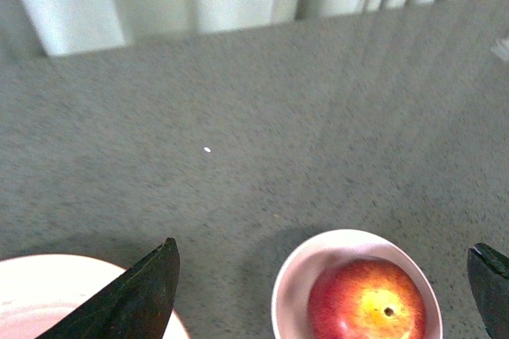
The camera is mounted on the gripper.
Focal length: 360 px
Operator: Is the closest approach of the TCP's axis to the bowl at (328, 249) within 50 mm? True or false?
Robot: False.
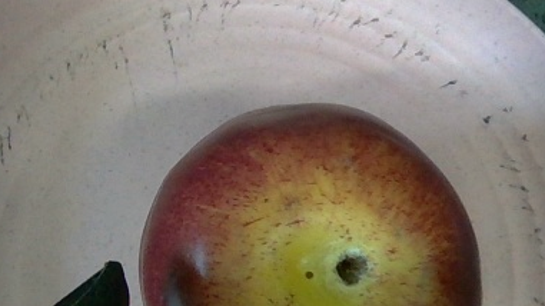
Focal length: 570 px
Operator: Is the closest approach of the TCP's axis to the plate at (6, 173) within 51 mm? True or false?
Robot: False.
